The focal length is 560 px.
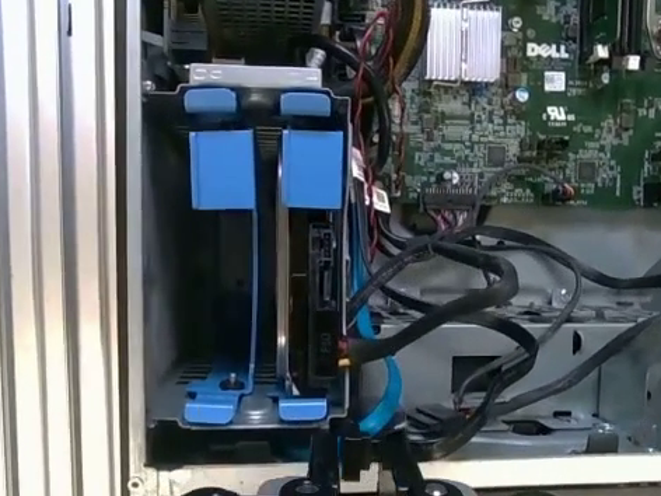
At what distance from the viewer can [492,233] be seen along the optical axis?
0.331 metres

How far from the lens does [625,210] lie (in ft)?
1.191

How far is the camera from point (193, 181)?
0.186 metres

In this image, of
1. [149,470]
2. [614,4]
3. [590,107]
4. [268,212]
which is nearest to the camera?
[149,470]

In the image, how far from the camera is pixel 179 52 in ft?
0.664

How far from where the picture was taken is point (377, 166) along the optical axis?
28.0 centimetres

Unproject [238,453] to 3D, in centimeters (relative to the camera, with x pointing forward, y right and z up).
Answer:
(18.1, -3.1, -6.9)

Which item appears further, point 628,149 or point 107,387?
point 628,149

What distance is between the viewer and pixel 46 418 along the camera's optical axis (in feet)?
1.062

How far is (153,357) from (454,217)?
0.198m

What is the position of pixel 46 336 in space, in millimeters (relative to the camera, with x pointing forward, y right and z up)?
(325, -171, -53)

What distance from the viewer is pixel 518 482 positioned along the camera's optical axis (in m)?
0.185

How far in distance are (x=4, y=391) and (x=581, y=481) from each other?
31.2 cm

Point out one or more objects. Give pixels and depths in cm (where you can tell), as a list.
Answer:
- blue wire (392, 393)
- disk (318, 300): 19.5 cm

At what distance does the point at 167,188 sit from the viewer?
21.8 centimetres

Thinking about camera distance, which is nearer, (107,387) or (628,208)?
(107,387)

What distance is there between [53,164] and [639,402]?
1.086 ft

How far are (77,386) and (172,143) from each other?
0.190 m
